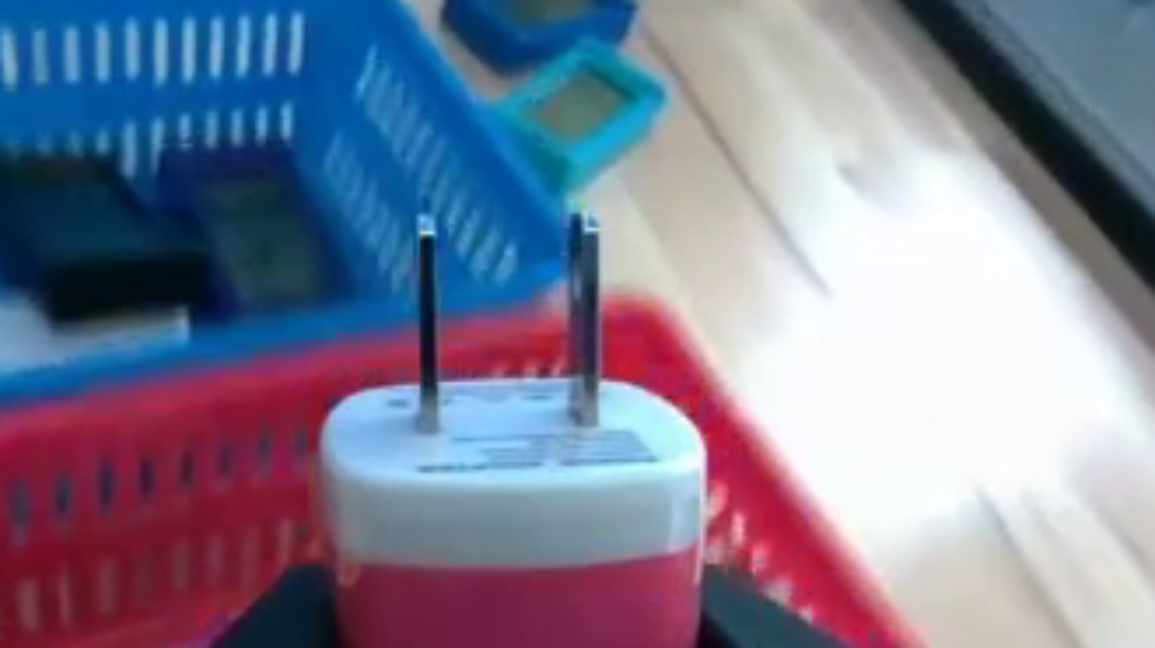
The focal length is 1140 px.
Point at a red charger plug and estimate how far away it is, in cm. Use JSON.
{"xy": [505, 632], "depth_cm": 8.3}
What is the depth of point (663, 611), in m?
0.084
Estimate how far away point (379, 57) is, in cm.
27.8
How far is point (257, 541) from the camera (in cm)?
21.7
